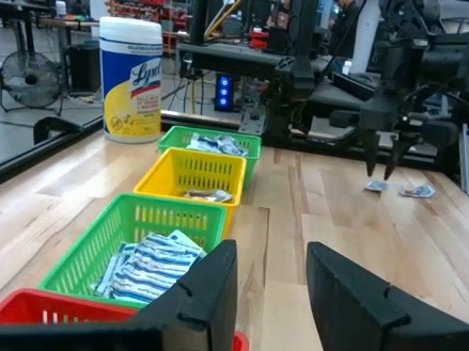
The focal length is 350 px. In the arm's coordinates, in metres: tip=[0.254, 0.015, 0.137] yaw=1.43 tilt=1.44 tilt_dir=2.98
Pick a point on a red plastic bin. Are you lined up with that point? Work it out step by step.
Red plastic bin: at (37, 313)
Spot straight below the gripper: below the image
Error right in the image: about -0.135 m
Error up in the image: about 0.080 m
Image right, in the arm's axes = (cos(yaw), sin(yaw)) = (cos(1.43), sin(1.43)) = (0.140, 0.990)
Image up, in the arm's axes = (-sin(yaw), cos(yaw)) = (-0.990, 0.140)
Move = error right * image right + error up * image up = -0.135 * (0.140, 0.990) + 0.080 * (-0.990, 0.140) = (-0.098, -0.122) m
Goal = tip + move = (0.254, 0.015) + (-0.098, -0.122) = (0.156, -0.107) m
Distance to move = sqrt((-0.098)^2 + (-0.122)^2) = 0.156 m
Lined up (within 0.02 m)? 0.156 >= 0.02, so no
